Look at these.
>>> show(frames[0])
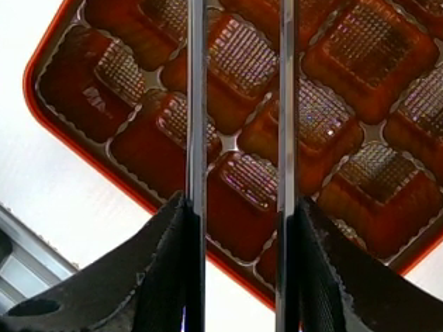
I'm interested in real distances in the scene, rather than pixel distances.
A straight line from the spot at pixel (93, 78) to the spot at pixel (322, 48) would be 4.5 in long.
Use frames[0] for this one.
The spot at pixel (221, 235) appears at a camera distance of 9.9 in.
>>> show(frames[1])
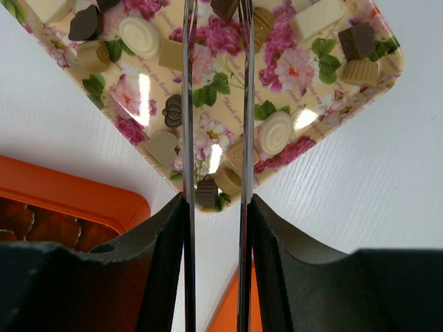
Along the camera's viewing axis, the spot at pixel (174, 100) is 8.5 in out.
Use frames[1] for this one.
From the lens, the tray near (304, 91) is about 8.8 in away.
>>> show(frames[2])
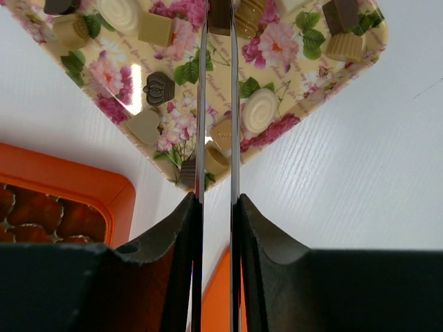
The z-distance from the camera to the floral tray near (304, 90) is 8.9 in.
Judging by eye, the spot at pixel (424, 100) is 8.9 in from the camera.
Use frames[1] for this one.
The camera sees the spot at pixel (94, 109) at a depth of 9.5 in.
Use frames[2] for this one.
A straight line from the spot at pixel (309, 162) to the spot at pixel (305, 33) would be 4.3 in long.
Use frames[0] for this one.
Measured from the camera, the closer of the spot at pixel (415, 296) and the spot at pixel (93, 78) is the spot at pixel (415, 296).
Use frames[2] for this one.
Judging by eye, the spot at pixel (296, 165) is 9.8 in from the camera.
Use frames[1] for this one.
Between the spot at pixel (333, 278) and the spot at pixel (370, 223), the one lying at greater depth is the spot at pixel (370, 223).
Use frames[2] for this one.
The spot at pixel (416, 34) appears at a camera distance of 8.2 in.
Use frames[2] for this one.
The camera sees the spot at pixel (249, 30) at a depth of 8.0 in.
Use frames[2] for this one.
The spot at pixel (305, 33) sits 8.3 in from the camera.
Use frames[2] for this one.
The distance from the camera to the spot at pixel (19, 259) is 1.3 in.
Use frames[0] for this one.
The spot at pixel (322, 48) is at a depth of 9.6 in.
